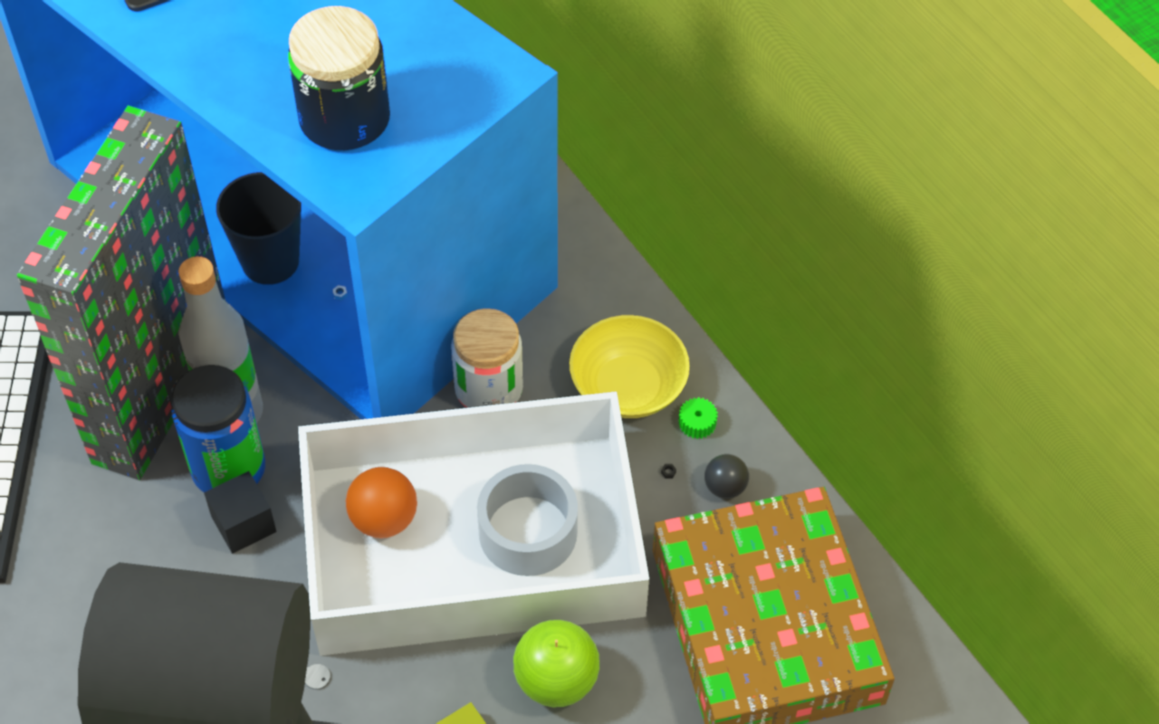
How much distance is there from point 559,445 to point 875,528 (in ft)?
2.645

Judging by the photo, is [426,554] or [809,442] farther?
[809,442]

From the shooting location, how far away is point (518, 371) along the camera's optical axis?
1871 millimetres

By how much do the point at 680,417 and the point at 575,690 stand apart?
322mm

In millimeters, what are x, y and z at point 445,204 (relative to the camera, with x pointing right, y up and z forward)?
(-118, 139, 1706)

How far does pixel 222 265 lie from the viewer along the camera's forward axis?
1990 millimetres

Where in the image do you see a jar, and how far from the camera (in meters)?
(216, 426), 1.747 meters

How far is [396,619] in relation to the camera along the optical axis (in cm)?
172.3

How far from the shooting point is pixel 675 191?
2.619m

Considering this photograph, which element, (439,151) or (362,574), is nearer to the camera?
(439,151)

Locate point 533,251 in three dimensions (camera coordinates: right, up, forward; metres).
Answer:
(-0.045, 0.109, 1.900)

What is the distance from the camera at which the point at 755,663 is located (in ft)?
5.580

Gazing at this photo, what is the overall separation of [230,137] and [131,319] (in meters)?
0.193

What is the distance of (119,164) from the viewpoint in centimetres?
168.0

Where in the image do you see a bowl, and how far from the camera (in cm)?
[630, 364], 193.8 cm

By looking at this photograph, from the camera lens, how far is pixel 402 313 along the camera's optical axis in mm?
1766

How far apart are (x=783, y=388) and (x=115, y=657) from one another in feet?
5.091

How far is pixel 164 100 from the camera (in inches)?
83.19

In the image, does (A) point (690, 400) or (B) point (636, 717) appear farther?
(A) point (690, 400)
